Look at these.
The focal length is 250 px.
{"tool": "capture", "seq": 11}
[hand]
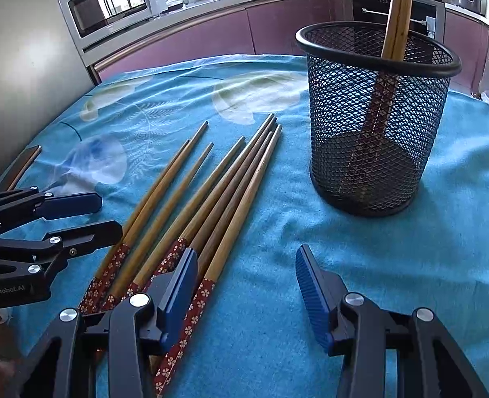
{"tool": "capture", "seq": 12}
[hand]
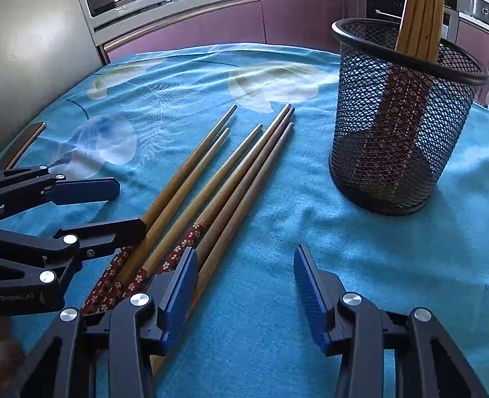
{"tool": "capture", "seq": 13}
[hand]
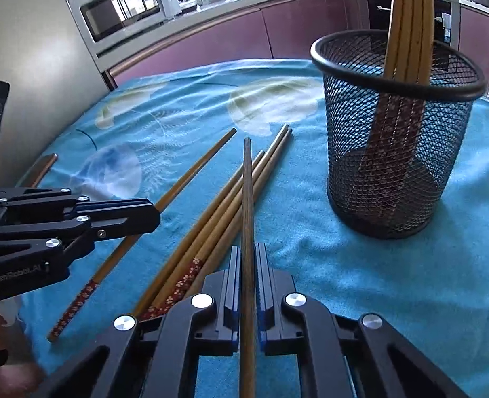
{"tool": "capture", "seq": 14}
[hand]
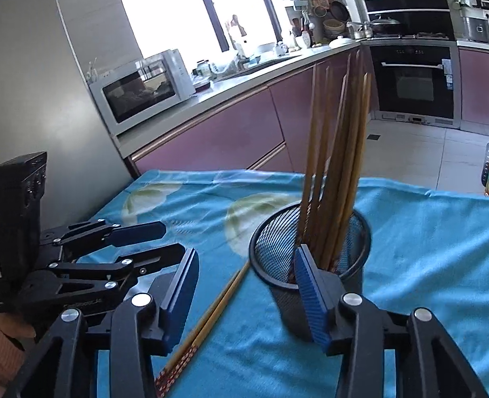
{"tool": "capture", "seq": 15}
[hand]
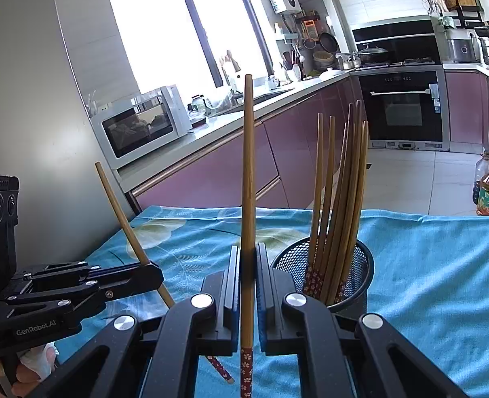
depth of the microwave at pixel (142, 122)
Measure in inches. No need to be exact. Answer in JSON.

{"result_in": 37}

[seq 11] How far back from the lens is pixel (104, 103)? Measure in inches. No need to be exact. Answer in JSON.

{"result_in": 15}

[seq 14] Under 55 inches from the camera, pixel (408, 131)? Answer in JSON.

{"result": false}

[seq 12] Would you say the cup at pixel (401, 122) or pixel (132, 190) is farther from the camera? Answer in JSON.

{"result": "pixel (132, 190)"}

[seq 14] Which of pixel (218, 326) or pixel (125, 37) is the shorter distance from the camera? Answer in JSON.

{"result": "pixel (218, 326)"}

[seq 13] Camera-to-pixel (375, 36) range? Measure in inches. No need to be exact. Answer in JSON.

{"result_in": 4}

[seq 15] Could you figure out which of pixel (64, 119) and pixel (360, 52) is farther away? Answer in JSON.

{"result": "pixel (360, 52)"}

